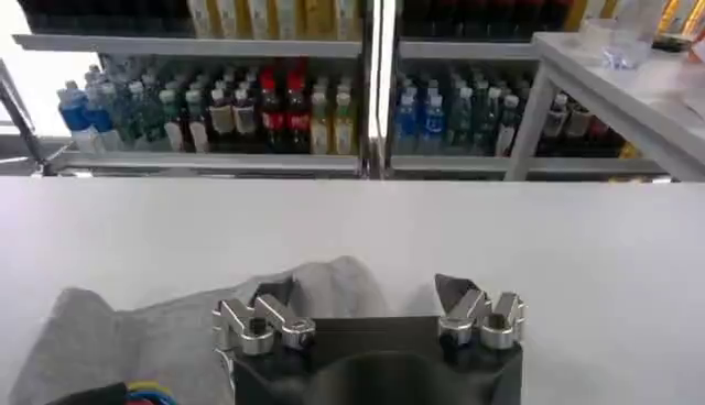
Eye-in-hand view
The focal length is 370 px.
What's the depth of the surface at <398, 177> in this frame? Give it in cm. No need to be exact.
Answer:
108 centimeters.
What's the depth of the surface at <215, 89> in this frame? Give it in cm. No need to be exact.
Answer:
107 centimeters.
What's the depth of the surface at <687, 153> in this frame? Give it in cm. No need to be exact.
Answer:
43 centimeters.
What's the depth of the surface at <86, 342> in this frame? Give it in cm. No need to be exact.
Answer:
19 centimeters.
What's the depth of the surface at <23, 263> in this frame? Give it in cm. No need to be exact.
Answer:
23 centimeters.
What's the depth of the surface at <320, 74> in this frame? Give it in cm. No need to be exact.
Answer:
115 centimeters.
